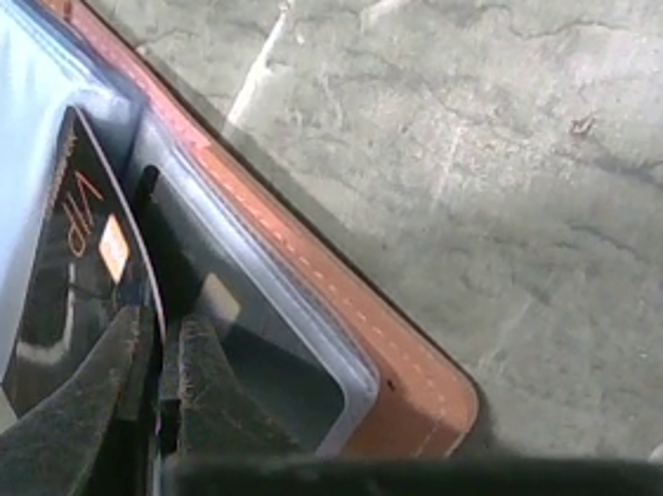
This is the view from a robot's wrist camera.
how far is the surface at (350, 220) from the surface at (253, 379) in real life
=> ~1.2 inches.
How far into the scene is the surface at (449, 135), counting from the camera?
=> ~4.8 inches.
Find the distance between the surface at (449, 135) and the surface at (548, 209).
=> ~0.6 inches.
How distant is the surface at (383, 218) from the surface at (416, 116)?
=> ~0.6 inches.
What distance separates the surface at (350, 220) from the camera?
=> ~5.4 inches.
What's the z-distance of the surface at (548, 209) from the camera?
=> ~4.6 inches.
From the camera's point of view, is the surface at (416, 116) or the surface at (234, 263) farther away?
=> The surface at (234, 263).
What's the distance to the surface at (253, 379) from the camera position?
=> ~5.9 inches.
